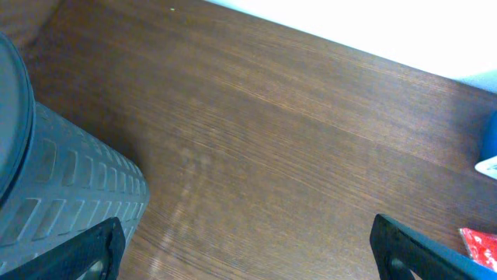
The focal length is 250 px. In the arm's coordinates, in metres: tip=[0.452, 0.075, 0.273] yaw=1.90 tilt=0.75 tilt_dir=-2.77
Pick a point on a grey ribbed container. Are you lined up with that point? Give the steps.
Grey ribbed container: at (63, 194)
Where the gripper would land if lowered vertically: (255, 220)
Gap right in the image ≈ -0.134 m
Gap up in the image ≈ 0.017 m
Image right, in the arm's axes = (cos(yaw), sin(yaw)) = (cos(1.90), sin(1.90)) = (-0.323, 0.946)
Image up, in the arm's axes = (-sin(yaw), cos(yaw)) = (-0.946, -0.323)
Move = gap right * image right + gap up * image up = -0.134 * (-0.323, 0.946) + 0.017 * (-0.946, -0.323) = (0.027, -0.132) m
New position = tip + move = (0.452, 0.075) + (0.027, -0.132) = (0.479, -0.057) m
Distance to move = sqrt(0.027^2 + (-0.132)^2) = 0.135 m
Lined up (within 0.02 m)? 0.135 >= 0.02, so no
